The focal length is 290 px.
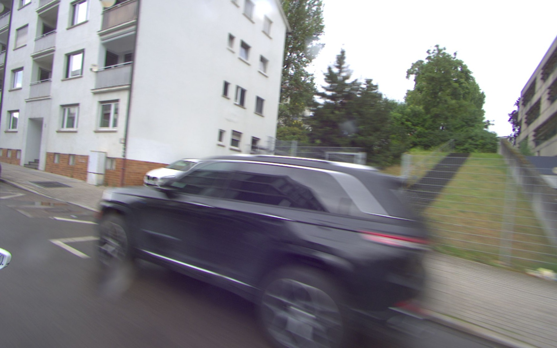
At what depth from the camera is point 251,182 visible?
10.1 ft

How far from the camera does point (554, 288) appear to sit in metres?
5.77

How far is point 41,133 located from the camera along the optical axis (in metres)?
18.4

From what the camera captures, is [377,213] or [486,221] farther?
[486,221]

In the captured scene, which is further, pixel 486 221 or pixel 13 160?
pixel 13 160

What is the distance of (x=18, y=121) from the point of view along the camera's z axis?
735 inches

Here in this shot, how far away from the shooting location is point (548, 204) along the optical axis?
929 centimetres

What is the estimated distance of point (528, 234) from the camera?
8.97m

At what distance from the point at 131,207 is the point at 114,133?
10.9 meters

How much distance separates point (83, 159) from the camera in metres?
14.2

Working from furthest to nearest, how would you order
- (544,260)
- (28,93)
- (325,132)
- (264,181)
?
1. (28,93)
2. (325,132)
3. (544,260)
4. (264,181)

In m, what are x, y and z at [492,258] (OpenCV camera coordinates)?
(5.66, 1.96, 7.63)

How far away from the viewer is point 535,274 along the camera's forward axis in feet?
22.4

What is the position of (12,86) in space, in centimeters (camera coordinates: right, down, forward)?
(-1865, -638, 1994)

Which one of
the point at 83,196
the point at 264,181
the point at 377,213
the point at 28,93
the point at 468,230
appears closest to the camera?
the point at 377,213

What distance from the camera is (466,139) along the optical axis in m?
31.8

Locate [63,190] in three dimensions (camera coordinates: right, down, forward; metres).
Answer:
(-8.17, 0.30, 10.79)

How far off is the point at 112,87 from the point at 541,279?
53.3 ft

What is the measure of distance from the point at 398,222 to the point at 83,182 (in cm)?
1485

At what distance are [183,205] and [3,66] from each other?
26.6 m

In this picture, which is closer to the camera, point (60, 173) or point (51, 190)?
point (51, 190)

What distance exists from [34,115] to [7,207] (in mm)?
13903

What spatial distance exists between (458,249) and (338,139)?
20.3 ft
